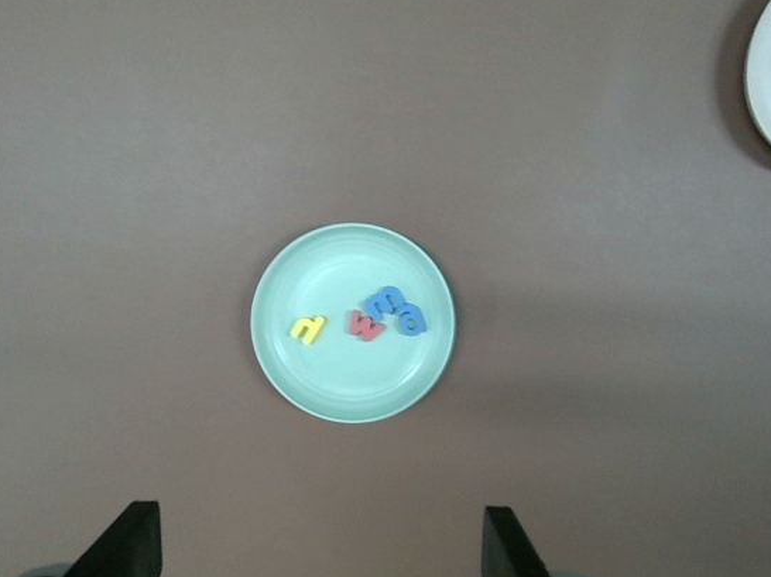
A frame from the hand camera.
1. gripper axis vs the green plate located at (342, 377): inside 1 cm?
No
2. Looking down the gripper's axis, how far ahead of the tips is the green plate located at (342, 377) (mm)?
Roughly 404 mm.
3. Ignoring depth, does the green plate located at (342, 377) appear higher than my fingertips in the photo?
Yes.
